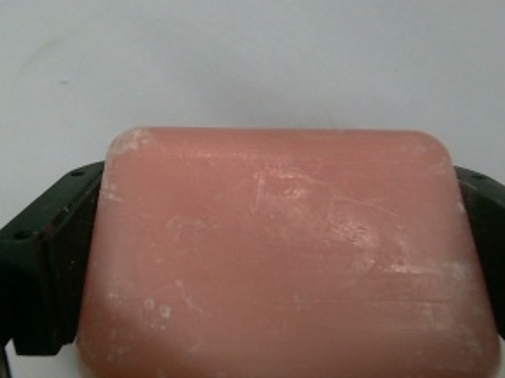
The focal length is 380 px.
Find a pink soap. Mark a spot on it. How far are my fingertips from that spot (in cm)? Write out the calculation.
Where the fingertips would meet: pixel (269, 190), depth ~ 11.2 cm
Pink soap: pixel (284, 260), depth ~ 6.8 cm
Forward = object depth - fingertip depth = 6.8 - 11.2 = -4.4 cm
Right of the fingertips ~ -0.1 cm
Down from the fingertips ~ 1.0 cm
Distance = sqrt(forward**2 + right**2 + down**2) = sqrt((-4.4)**2 + (-0.1)**2 + 1.0**2) = 4.5 cm
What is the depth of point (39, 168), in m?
0.12
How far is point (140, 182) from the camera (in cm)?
7.6
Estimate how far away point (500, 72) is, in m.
0.14
